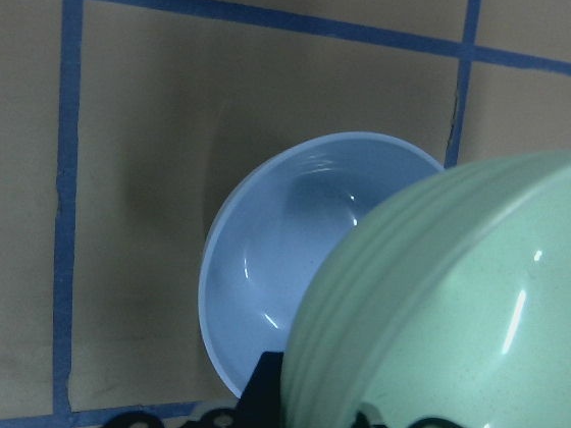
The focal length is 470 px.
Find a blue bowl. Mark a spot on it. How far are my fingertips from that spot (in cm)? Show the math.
Where the fingertips would meet: pixel (284, 380), depth ≈ 16.0 cm
Blue bowl: pixel (281, 221), depth ≈ 27.9 cm
Ahead = object depth − fingertip depth = 27.9 − 16.0 = 11.9 cm
Right of the fingertips ≈ 0.8 cm
Down from the fingertips ≈ -5.1 cm
Distance = √(ahead² + right² + down²) = √(11.9² + 0.8² + (-5.1)²) = 13.0 cm
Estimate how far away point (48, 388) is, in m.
0.27
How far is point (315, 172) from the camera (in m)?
0.27
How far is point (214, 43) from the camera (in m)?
0.26
